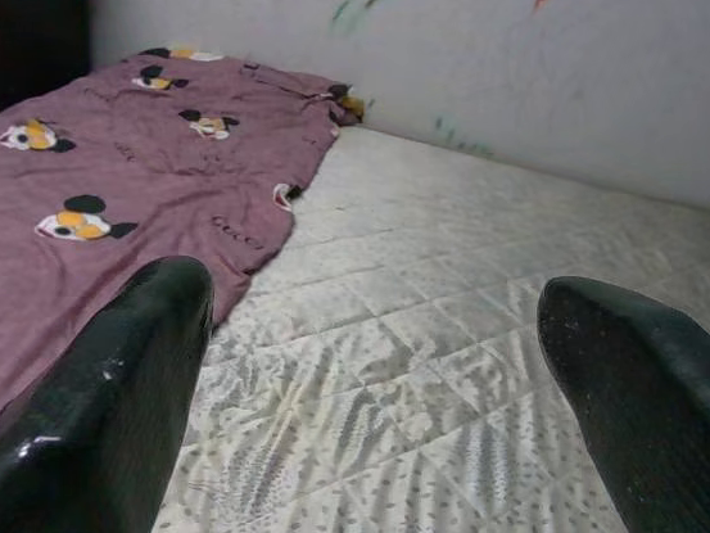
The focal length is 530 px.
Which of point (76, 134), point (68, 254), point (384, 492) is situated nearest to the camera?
point (384, 492)

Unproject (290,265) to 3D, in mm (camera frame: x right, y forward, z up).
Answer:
(-92, 751, 2)

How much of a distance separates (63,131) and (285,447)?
2.455 feet

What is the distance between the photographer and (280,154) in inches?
39.98

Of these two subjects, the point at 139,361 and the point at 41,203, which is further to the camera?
the point at 41,203

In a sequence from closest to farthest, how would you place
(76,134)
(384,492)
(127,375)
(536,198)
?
(127,375) → (384,492) → (76,134) → (536,198)

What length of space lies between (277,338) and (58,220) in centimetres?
35.8

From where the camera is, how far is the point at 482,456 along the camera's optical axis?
52.9 cm

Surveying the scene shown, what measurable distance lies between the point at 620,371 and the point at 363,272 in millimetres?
692

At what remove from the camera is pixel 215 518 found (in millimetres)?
425

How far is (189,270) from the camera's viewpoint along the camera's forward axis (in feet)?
0.303

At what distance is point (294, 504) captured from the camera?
1.471 ft

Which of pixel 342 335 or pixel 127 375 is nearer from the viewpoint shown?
pixel 127 375

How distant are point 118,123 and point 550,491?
0.930m

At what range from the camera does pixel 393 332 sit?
66.9 cm

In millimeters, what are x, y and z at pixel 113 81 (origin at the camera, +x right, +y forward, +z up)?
(-534, 1134, 409)

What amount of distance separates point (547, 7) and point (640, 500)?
1304 millimetres

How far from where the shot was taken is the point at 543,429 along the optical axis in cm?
57.7

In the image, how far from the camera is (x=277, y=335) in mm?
621

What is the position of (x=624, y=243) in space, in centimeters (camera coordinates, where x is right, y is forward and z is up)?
(53.6, 104.1, 4.6)

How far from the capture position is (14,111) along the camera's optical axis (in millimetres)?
949

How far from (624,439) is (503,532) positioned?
449mm

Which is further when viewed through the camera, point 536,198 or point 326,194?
point 536,198
